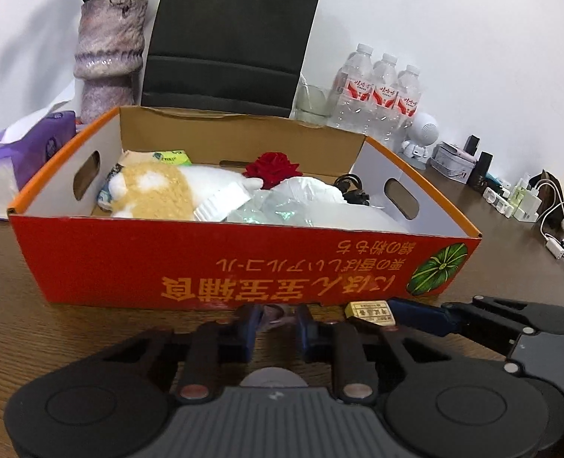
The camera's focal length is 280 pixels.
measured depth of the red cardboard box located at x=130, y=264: 4.9 in
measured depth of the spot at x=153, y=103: 15.4 in
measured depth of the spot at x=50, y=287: 4.8 in
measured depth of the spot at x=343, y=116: 21.3 in
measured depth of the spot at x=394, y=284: 7.5 in
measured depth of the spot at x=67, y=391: 1.7 in
